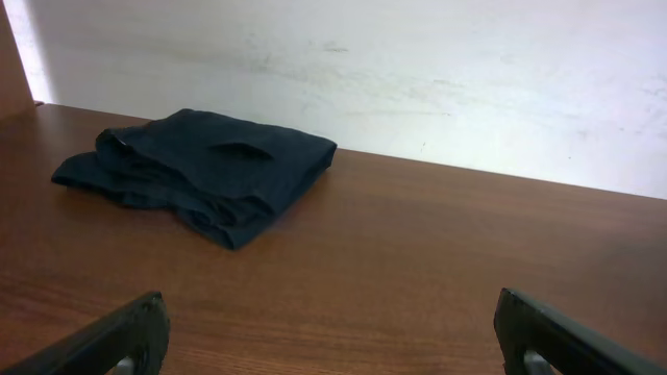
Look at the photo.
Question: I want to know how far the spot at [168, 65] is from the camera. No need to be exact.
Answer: Roughly 58 cm.

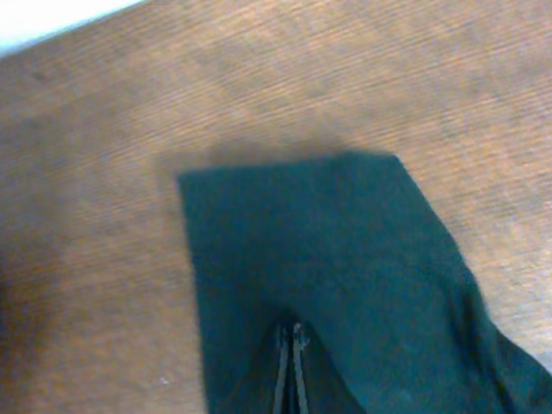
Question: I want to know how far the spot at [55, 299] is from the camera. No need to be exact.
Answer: Roughly 14 cm.

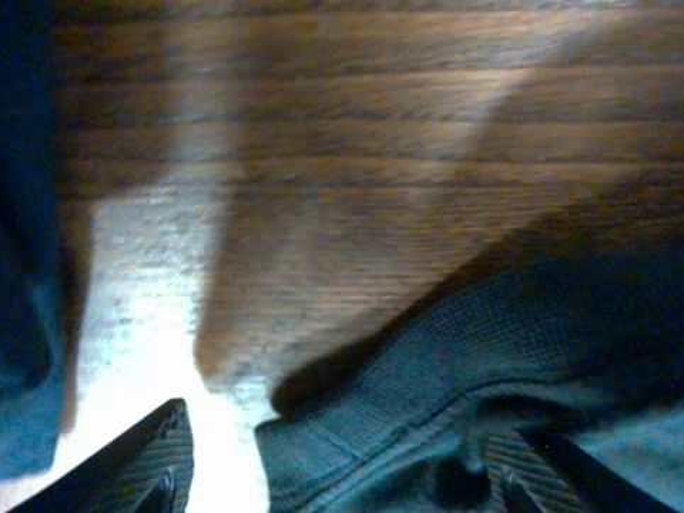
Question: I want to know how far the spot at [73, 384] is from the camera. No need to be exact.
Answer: Roughly 10 cm.

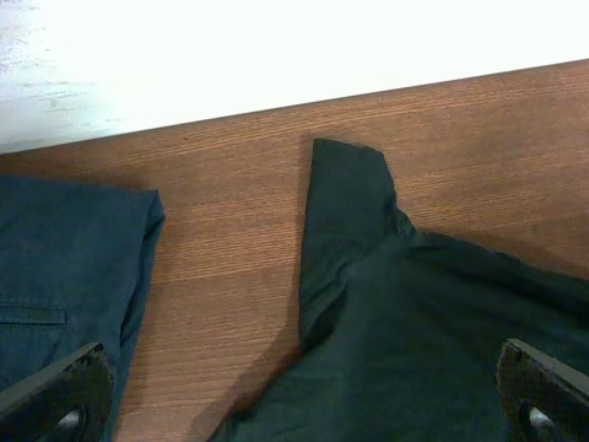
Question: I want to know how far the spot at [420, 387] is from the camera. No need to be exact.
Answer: Roughly 32 cm.

